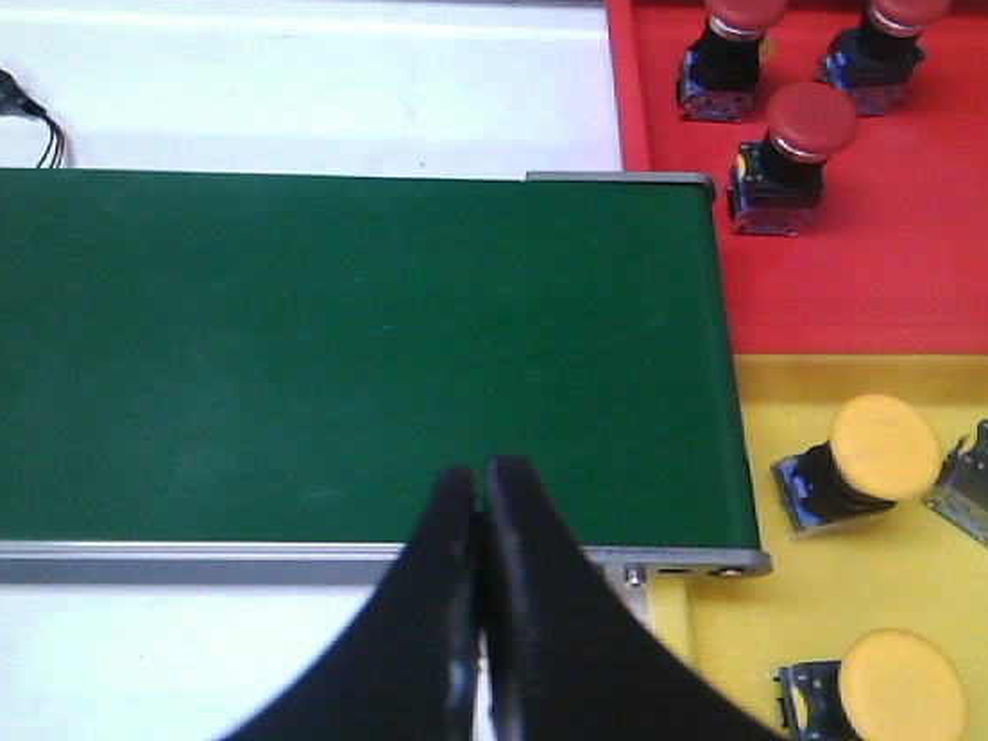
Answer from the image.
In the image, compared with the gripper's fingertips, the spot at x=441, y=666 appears lower.
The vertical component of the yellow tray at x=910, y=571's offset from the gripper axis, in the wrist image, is 162 mm down.
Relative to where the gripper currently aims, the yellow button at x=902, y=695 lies 125 mm to the right and 138 mm down.
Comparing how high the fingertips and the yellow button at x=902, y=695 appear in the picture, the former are higher.
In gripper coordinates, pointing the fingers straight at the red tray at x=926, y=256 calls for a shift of 212 mm to the right and 64 mm down.
